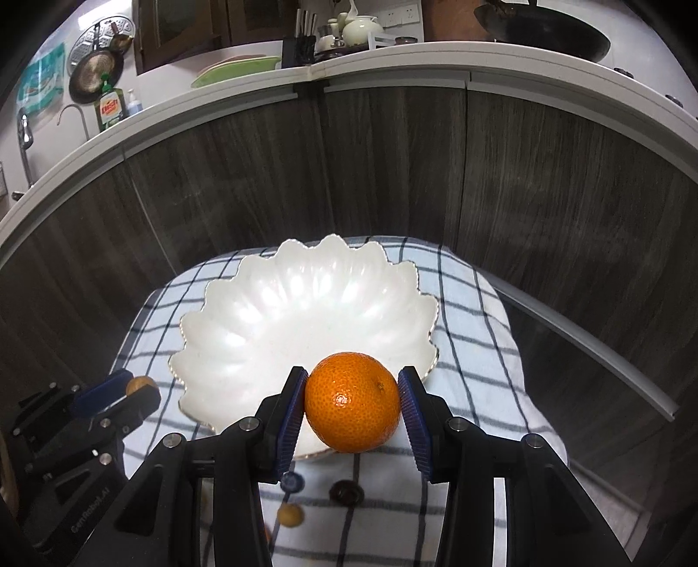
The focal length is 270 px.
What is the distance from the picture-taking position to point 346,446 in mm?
100

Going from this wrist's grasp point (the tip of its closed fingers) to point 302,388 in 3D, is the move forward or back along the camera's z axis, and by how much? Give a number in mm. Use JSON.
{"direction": "back", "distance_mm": 20}

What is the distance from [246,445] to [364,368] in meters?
0.06

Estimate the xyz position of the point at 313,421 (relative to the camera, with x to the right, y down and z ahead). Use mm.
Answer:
(-16, 50, 104)

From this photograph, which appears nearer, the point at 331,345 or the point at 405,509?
the point at 405,509

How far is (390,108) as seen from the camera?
1.276ft

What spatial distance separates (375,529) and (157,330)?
40.9 centimetres

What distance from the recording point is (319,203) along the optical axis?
0.69 metres

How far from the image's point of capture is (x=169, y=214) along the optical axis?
43.4 cm

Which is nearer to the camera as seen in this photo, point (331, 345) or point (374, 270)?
point (331, 345)

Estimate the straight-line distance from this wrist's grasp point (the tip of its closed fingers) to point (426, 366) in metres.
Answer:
0.10

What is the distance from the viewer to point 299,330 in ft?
1.07

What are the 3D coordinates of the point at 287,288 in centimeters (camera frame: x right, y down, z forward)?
(-8.9, -1.7, 36.1)

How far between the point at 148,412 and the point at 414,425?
0.495 feet

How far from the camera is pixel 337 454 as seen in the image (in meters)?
0.22

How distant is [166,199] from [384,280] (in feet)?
1.50

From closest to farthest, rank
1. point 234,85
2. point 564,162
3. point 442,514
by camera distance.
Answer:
point 442,514 → point 564,162 → point 234,85

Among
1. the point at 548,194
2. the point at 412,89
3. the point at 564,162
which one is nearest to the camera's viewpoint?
the point at 564,162

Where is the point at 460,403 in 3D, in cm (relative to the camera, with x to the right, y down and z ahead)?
(10.5, 10.0, 23.5)

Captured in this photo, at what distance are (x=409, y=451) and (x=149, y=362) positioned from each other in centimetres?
36.7

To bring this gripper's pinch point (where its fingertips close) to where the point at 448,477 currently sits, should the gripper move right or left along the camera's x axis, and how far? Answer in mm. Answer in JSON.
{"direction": "right", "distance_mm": 27}

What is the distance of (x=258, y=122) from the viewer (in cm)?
46.0

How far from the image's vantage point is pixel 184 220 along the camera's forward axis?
465 millimetres

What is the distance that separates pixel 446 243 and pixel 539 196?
21.5cm

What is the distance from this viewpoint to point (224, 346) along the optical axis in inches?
11.96

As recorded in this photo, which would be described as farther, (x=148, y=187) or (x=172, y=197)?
(x=172, y=197)

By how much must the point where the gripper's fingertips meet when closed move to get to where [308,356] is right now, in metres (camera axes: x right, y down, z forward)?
(-0.051, 0.026, 0.169)
